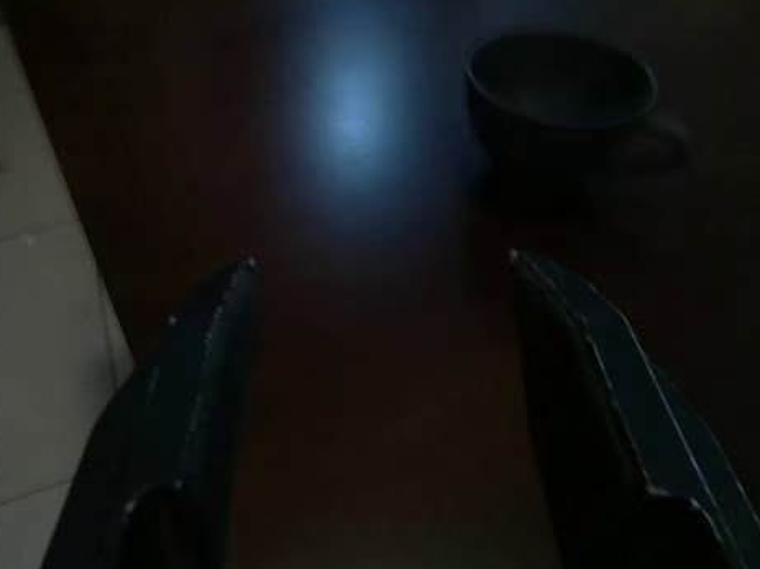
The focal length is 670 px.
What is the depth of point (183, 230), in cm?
36.0
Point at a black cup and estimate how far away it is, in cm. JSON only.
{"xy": [558, 104], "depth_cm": 39.6}
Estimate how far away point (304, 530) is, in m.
0.248
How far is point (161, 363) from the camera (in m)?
0.080
